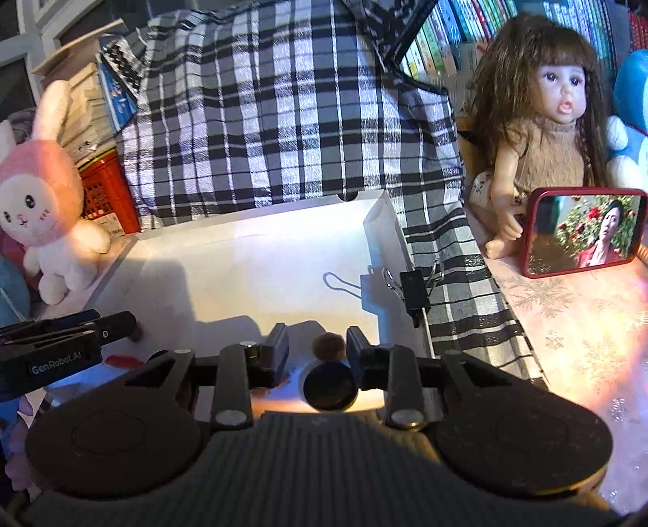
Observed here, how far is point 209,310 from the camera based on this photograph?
0.251 meters

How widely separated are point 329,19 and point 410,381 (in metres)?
0.323

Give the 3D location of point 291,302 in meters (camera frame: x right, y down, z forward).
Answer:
(-0.023, 0.036, 0.243)

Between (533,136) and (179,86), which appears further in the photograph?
(179,86)

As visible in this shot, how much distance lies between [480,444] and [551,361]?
6.77 inches

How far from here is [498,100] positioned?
22.2 cm

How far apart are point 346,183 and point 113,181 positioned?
342 mm

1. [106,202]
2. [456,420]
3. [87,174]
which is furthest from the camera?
[106,202]

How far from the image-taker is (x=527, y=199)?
0.213 meters

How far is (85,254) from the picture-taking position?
0.337m

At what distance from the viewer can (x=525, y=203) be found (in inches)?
8.30

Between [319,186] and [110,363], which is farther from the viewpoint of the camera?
[319,186]

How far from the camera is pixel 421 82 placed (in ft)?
0.779

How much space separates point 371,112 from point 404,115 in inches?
1.38

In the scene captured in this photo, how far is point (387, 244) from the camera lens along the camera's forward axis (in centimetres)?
25.1

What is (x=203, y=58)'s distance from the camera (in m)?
0.273

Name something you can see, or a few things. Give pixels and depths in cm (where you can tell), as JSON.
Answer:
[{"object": "doll", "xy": [542, 134], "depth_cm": 21.4}, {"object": "dark round lid", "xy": [329, 386], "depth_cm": 17.4}, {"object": "black binder clip", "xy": [412, 292], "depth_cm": 18.4}, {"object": "red-cased phone", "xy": [582, 231]}]

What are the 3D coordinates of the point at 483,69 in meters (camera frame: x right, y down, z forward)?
(0.160, -0.185, 0.222)
